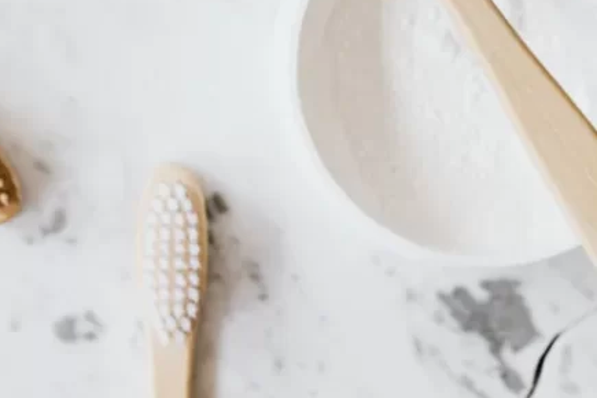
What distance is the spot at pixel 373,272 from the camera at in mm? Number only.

383

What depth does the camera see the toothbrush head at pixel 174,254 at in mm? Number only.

374

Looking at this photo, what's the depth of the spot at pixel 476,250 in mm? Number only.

370

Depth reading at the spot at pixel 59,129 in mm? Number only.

379

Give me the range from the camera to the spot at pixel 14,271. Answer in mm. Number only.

380

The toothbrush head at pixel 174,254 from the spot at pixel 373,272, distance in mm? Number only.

37

